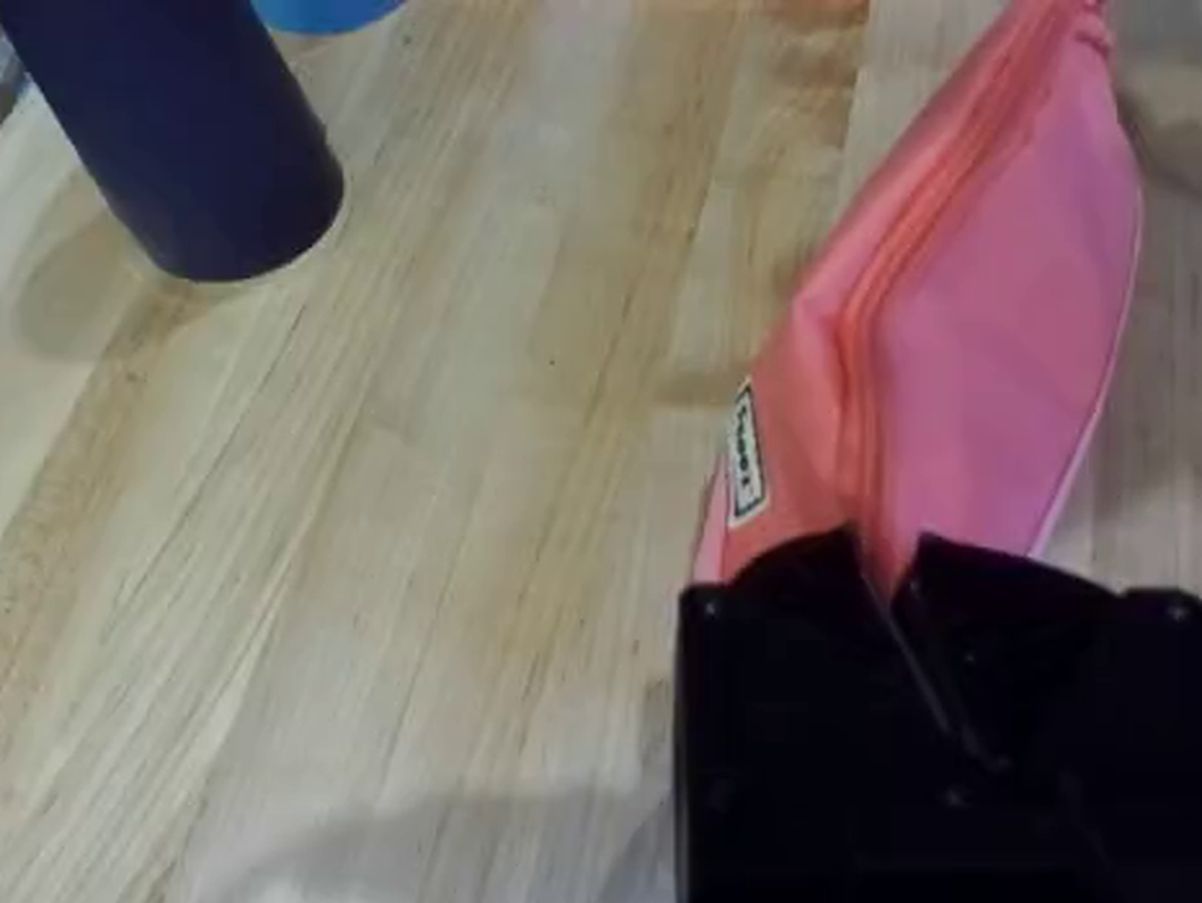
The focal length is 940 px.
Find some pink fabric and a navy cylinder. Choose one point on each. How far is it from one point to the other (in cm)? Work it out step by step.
Pink fabric: at (1027, 192), depth ≈ 22.7 cm
Navy cylinder: at (161, 76), depth ≈ 26.4 cm
Gap across the image ≈ 23.3 cm
Depth gap = 26.4 - 22.7 = 3.7 cm
Straight-line distance = √(gap across the image² + depth gap²) = √(23.3² + 3.7²) = 23.6 cm
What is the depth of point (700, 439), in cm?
29.4
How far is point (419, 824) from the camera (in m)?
0.246
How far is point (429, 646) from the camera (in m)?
0.266
